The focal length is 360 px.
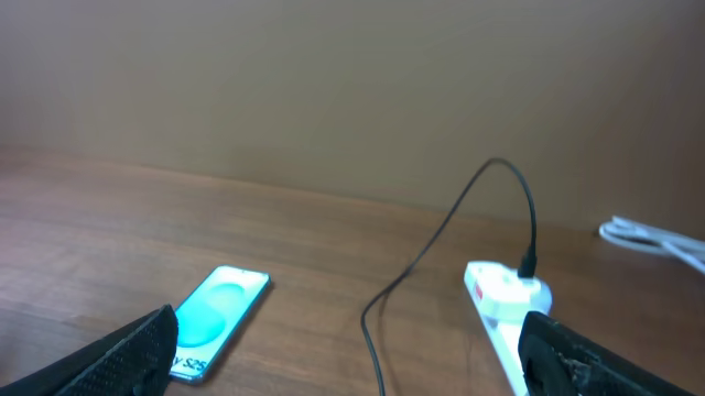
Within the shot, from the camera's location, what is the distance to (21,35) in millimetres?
664

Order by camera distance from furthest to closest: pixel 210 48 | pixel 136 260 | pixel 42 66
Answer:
pixel 42 66 → pixel 210 48 → pixel 136 260

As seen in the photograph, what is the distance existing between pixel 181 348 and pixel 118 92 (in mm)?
569

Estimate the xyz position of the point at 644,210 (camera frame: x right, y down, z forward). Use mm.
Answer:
(481, 22, 575)

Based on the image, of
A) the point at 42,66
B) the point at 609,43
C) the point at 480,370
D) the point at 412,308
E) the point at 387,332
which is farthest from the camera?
the point at 42,66

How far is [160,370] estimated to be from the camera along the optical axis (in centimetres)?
8.6

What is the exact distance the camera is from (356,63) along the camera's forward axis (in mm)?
572

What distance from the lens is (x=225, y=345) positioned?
32.5cm

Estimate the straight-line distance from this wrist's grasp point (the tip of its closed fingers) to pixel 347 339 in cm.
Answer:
27.1

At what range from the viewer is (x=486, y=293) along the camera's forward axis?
13.75 inches

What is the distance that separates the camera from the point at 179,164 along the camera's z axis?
2.323ft

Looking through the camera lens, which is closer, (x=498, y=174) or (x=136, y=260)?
(x=136, y=260)

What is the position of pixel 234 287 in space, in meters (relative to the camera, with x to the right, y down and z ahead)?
(-0.126, 0.099, 0.389)

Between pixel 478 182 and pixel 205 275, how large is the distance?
45.0cm

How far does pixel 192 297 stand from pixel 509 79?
523mm

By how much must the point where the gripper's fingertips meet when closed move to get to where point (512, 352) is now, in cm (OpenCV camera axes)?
(14.6, 10.4, 22.2)

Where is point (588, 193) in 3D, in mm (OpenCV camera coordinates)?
(393, -6, 581)

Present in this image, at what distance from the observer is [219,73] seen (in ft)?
2.033

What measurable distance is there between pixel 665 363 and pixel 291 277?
394 mm

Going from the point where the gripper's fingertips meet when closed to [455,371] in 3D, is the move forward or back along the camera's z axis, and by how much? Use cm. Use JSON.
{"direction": "forward", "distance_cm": 22.6}

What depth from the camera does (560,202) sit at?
59.6cm

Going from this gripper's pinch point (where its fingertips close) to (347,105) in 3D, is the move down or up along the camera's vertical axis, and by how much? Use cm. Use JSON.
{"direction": "up", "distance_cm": 18.9}

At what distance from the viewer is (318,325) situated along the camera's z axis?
1.179 feet

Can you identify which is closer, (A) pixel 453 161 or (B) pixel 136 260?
(B) pixel 136 260

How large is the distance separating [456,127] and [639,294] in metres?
0.334

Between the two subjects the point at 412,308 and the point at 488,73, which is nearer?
the point at 412,308

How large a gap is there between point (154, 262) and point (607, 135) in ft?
2.183
